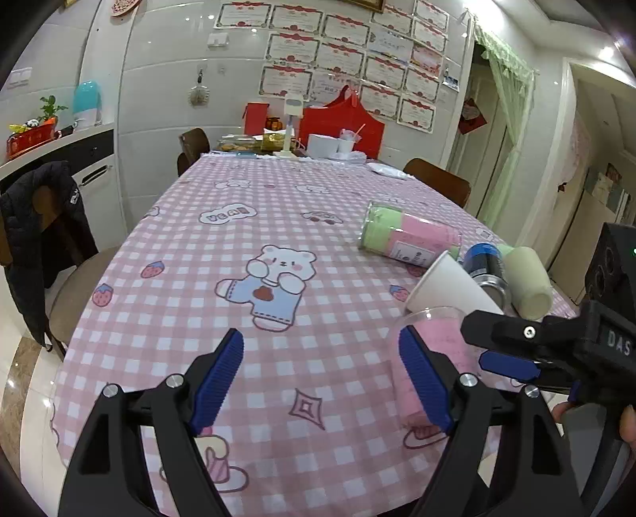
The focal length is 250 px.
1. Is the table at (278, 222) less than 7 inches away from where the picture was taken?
no
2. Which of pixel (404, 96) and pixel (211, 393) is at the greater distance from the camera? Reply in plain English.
It would be pixel (404, 96).
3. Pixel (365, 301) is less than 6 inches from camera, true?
no
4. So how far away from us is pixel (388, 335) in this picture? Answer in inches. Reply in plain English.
8.5 inches.
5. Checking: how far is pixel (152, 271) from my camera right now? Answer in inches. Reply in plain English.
Around 8.7 inches.
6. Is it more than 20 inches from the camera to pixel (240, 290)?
no
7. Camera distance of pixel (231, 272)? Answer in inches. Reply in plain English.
I'd estimate 9.8 inches.
